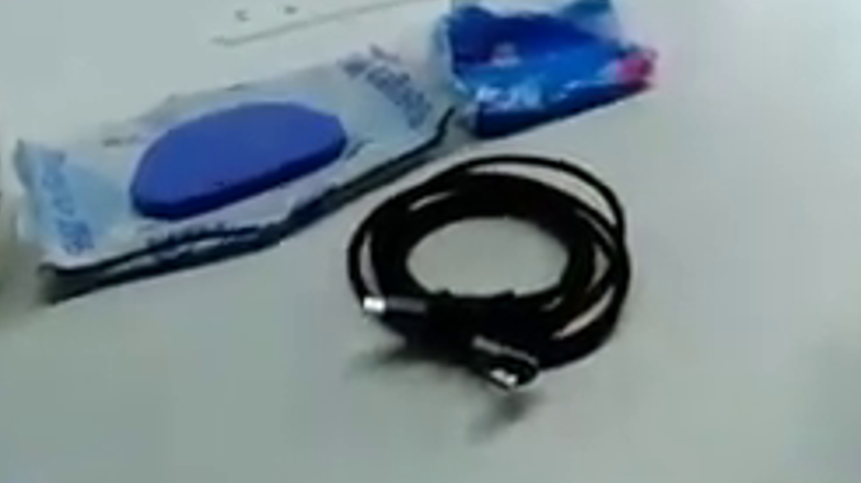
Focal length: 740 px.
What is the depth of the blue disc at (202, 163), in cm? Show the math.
True span ≈ 11.0 cm
Opposite edges: (131, 189), (335, 115)
Apparent span = √((335 - 131)² + (189 - 115)²) = 217 px
Depth = focal length · true span / apparent span = 740 · 11.0 / 217 = 37.5 cm
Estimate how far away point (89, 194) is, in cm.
33.8
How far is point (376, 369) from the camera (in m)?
0.258
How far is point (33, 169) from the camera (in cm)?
33.1
